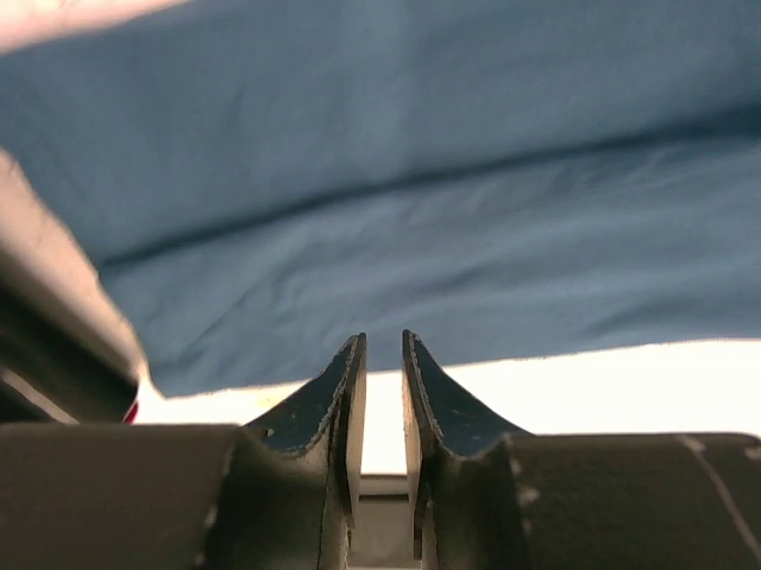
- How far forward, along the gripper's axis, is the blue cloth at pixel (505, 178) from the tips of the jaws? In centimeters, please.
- 8.6 centimeters
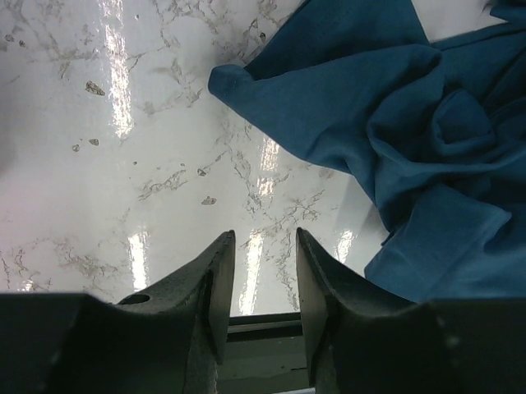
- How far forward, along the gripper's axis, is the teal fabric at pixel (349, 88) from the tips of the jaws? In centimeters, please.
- 9.7 centimeters
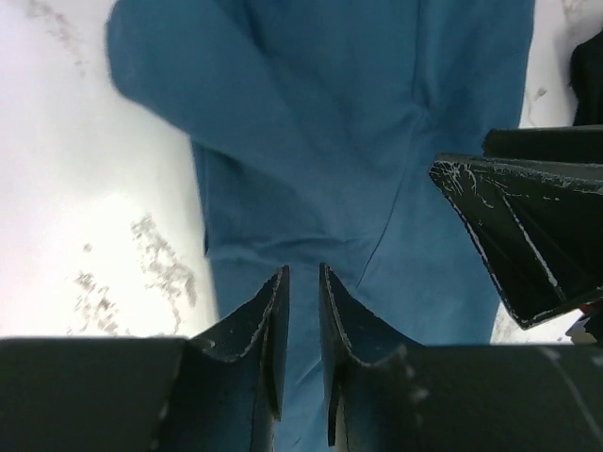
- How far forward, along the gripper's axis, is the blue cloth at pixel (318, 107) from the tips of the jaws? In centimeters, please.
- 10.6 centimeters
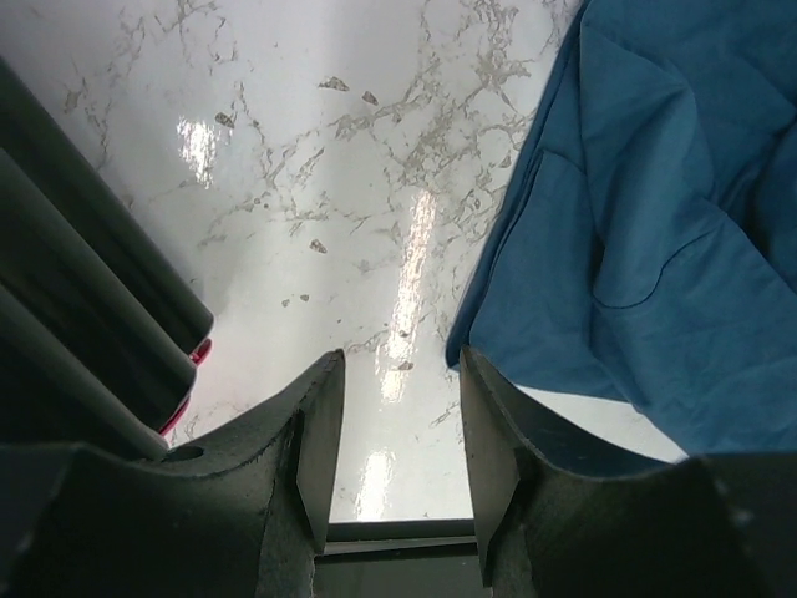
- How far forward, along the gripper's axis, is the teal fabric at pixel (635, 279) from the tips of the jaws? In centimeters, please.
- 12.2 centimeters
